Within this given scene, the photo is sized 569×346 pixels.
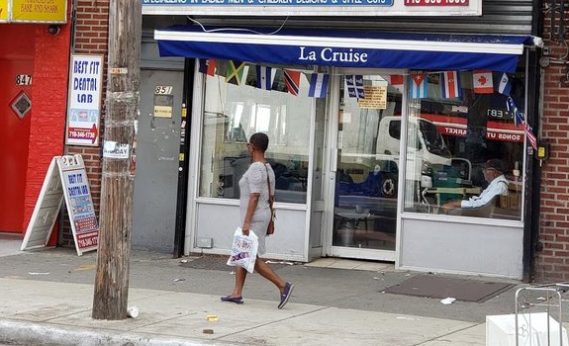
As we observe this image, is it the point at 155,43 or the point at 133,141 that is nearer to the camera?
the point at 133,141

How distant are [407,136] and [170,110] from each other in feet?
10.9

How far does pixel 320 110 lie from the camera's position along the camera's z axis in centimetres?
1252

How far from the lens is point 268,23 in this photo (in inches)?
491

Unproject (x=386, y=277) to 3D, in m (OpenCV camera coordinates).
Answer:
(1.24, 1.27, 11.66)

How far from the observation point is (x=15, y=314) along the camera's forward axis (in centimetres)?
901

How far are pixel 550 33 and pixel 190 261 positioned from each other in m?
5.36

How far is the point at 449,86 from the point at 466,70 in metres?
0.47

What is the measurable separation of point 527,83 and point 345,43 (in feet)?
7.21

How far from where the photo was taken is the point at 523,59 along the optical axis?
11.4m

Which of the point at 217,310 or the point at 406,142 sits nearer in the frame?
the point at 217,310

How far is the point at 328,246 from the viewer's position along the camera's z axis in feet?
41.6

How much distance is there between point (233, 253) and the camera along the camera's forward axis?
9.33 m

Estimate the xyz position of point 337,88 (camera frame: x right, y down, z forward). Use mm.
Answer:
(698, -1106, 12539)

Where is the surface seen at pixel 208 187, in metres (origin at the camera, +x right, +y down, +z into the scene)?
(-1.03, 0.19, 12.98)

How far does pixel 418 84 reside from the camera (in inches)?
466

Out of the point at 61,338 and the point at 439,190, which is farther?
the point at 439,190

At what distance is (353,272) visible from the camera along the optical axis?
12.0m

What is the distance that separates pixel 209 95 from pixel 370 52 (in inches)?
105

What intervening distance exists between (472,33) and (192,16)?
3.75m

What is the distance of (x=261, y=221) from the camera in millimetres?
9394
